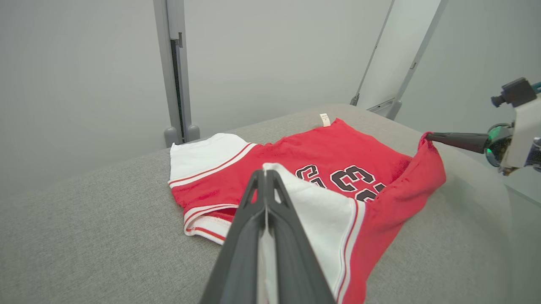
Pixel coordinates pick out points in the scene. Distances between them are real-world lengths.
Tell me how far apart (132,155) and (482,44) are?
1416 millimetres

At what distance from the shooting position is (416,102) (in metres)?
1.100

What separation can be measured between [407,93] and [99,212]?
54.45 inches

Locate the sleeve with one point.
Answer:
[321, 210]

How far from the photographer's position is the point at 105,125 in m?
0.511

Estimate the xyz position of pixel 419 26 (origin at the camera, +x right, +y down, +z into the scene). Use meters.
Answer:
(0.868, -0.774, 1.138)

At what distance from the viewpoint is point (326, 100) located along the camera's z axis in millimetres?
1054

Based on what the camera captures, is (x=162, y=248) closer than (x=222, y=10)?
Yes

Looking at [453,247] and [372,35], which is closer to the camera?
[453,247]

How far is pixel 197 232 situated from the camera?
0.707ft

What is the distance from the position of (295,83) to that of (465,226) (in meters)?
0.715

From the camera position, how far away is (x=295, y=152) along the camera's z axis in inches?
13.94

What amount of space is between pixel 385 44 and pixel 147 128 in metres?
1.224

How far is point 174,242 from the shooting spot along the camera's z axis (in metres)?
0.210

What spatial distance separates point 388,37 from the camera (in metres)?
1.069

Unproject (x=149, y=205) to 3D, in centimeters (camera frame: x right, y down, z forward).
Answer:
(-14.5, 5.5, 24.5)

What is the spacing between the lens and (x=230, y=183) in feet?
0.921

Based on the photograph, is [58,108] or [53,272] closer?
[53,272]
